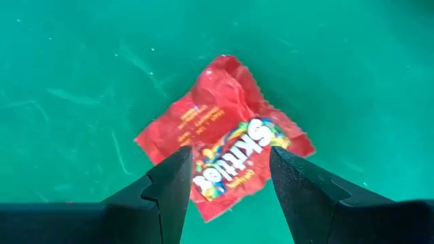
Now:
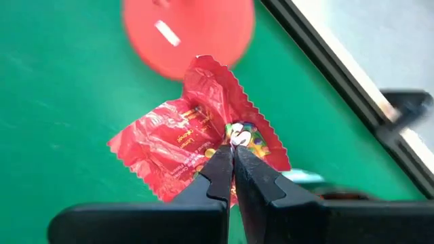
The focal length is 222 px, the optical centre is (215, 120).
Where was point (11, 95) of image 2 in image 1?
[134, 129]
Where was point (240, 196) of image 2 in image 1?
on the gripper
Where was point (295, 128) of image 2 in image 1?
out of view
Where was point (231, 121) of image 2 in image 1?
moved
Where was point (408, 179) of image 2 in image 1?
out of view
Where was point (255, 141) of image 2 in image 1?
moved
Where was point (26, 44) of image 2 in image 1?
[139, 21]
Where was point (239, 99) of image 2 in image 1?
moved
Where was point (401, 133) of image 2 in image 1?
out of view
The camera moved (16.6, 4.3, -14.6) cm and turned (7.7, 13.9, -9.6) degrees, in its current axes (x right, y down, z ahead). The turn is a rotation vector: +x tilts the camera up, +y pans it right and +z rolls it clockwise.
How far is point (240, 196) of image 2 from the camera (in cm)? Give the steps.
In image 1: it moves with the camera, so can't triangulate
Depth ≈ 8.9 cm
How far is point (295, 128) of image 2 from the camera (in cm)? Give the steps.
In image 1: out of view, so can't triangulate
Depth ≈ 28.7 cm
